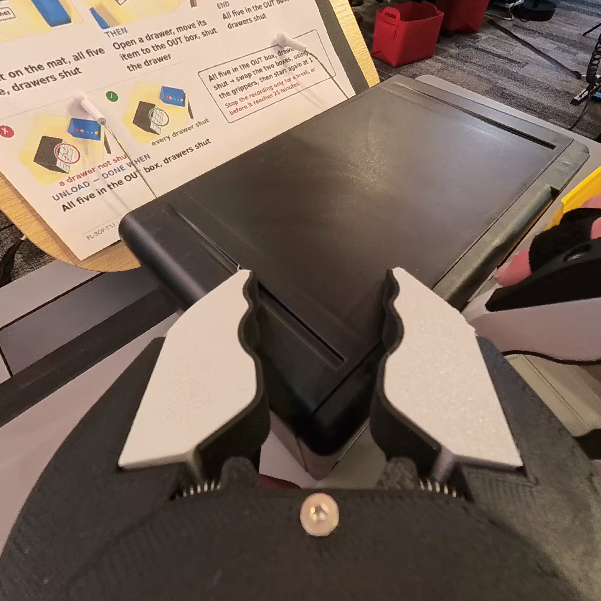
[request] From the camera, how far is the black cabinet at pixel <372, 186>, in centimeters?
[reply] Roughly 17.7 centimeters from the viewpoint.
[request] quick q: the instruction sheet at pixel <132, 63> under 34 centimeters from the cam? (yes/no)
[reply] yes
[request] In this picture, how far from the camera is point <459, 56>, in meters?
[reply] Approximately 2.404 meters.
